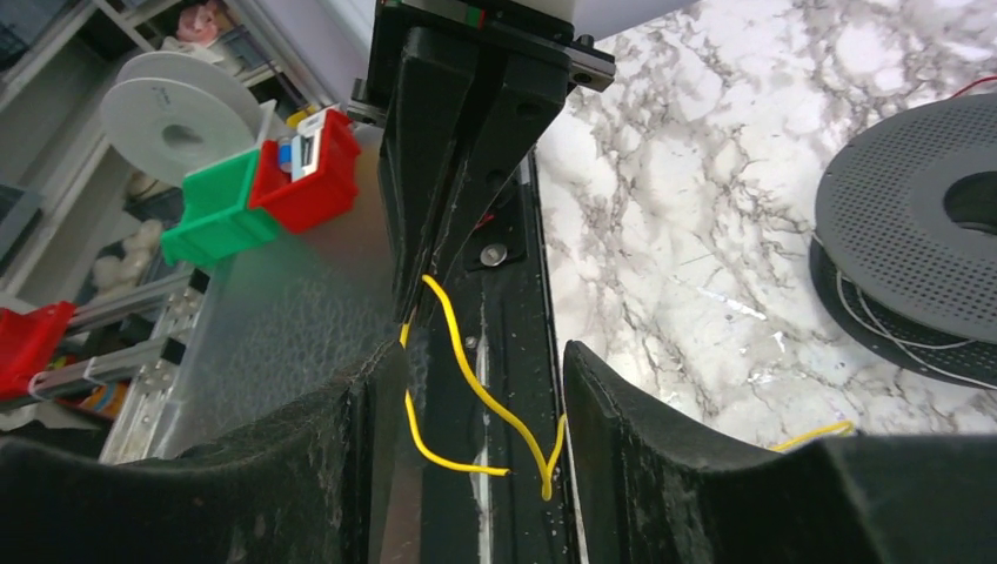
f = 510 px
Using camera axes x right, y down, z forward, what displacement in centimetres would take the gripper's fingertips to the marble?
(19.3, -15.0, 37.5)
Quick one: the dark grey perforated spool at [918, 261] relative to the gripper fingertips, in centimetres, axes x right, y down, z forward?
(26.7, -3.4, 16.7)
